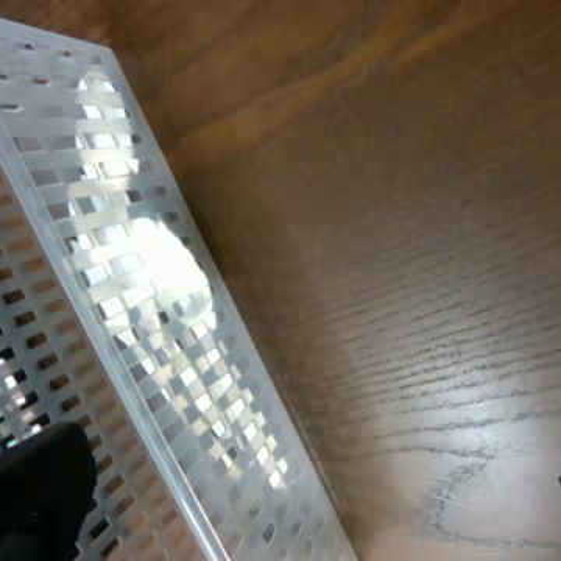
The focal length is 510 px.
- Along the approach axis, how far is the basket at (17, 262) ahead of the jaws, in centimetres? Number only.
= 18.8
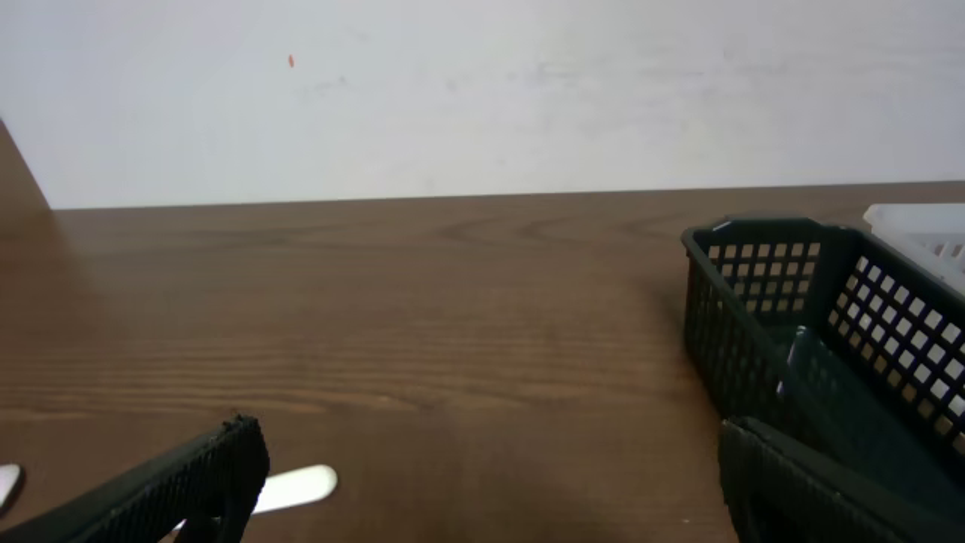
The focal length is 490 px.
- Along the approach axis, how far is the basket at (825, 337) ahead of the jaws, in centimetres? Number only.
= 22.8
